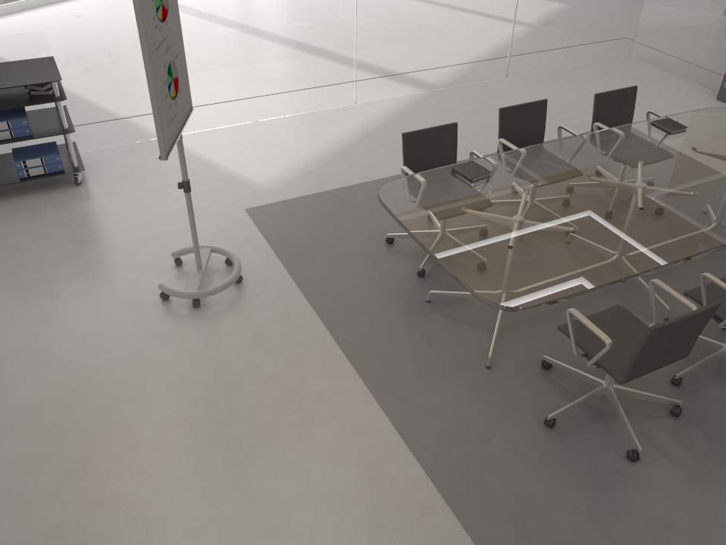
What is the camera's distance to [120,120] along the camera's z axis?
18.9 feet

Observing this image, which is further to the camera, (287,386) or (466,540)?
(287,386)

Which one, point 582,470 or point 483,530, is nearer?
point 483,530

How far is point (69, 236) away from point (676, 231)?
3910 mm

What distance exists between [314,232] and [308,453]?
6.42 feet

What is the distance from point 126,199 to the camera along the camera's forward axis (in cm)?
513

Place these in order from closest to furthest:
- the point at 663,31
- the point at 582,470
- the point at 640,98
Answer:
the point at 582,470
the point at 640,98
the point at 663,31

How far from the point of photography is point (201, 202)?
201 inches

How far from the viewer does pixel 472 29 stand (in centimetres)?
688

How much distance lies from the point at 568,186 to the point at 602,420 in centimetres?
136

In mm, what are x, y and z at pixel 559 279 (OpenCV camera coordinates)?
(934, 34, 3164)

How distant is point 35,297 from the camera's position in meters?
4.15

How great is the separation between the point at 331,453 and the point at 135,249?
87.4 inches

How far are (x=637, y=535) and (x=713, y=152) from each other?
263cm

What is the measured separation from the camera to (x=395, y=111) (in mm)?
6613

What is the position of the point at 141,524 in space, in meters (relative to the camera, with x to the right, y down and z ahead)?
(-0.96, 1.09, 2.90)

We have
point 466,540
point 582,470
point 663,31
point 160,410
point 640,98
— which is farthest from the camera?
point 663,31

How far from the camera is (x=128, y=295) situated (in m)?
4.18

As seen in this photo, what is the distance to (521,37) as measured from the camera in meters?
7.22

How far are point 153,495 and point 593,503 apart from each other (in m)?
1.98

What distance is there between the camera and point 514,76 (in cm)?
747

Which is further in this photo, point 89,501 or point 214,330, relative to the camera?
point 214,330

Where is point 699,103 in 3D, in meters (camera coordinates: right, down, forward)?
(3.50, -1.76, 6.91)
